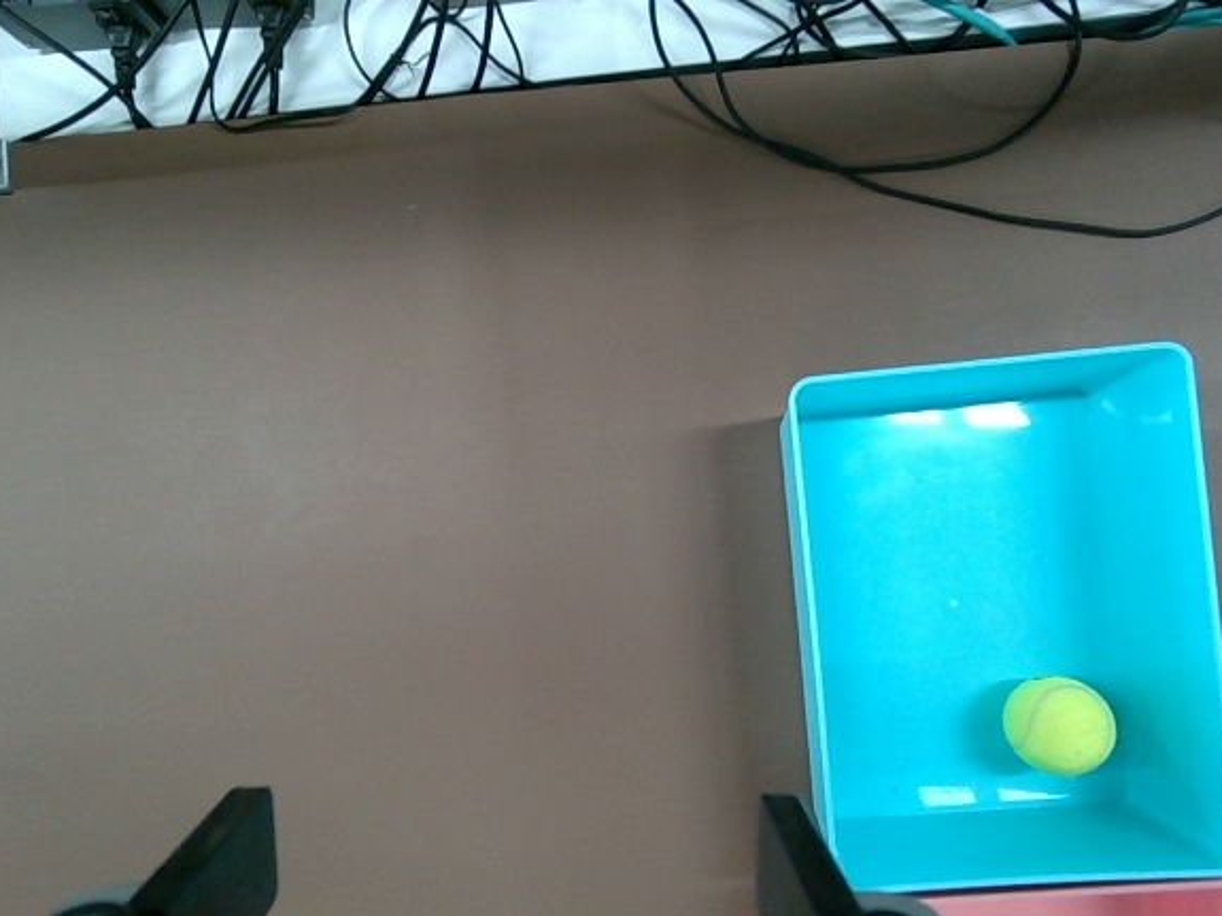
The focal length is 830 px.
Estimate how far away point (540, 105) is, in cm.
62.5
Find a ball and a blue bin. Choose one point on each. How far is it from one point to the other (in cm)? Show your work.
Ball: at (1059, 725), depth ≈ 53.0 cm
Blue bin: at (810, 636), depth ≈ 50.6 cm
Difference in the image plane ≈ 18.1 cm
Depth difference = 53.0 - 50.6 = 2.4 cm
Distance = √(difference in the image plane² + depth difference²) = √(18.1² + 2.4²) = 18.3 cm
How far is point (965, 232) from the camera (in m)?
0.60
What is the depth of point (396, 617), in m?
0.62
